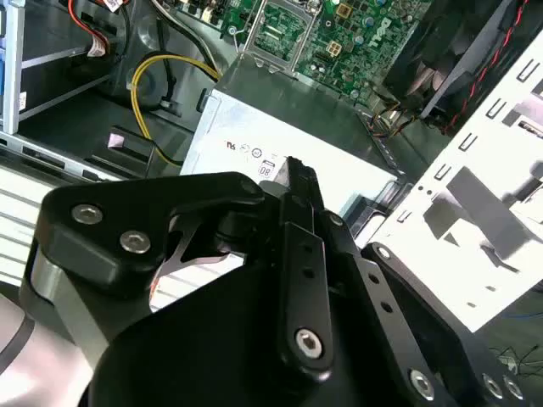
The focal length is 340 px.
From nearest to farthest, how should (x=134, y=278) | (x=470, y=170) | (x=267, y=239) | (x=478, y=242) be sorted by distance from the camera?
(x=134, y=278)
(x=267, y=239)
(x=470, y=170)
(x=478, y=242)

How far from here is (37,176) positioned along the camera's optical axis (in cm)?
22.1

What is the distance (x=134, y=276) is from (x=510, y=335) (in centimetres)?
227.9

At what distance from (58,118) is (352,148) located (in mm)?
238

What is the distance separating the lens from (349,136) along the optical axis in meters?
0.252

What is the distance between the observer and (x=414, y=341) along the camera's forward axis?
0.238 ft

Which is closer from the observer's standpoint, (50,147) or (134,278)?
(134,278)

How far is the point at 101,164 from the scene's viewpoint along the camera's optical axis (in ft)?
0.737

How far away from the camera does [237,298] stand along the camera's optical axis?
0.078 meters

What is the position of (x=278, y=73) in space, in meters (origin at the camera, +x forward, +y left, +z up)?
(0.320, -0.008, 0.123)

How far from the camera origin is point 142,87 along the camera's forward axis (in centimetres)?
34.8

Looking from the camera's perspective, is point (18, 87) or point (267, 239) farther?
point (18, 87)

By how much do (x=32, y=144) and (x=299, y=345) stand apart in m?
0.228

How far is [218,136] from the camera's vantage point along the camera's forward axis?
214 millimetres

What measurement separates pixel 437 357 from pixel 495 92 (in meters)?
0.155

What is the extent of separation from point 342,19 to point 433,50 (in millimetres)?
110

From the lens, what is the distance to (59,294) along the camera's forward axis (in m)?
0.074

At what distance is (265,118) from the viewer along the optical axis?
0.207m

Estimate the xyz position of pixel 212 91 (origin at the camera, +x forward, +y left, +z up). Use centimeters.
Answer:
(19.9, 3.5, 6.6)

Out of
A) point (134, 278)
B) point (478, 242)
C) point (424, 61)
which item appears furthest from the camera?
point (478, 242)

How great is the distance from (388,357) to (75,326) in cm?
6.5

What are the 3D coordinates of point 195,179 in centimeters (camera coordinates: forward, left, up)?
(10.8, 2.4, 0.7)

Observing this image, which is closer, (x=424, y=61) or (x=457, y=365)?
(x=457, y=365)
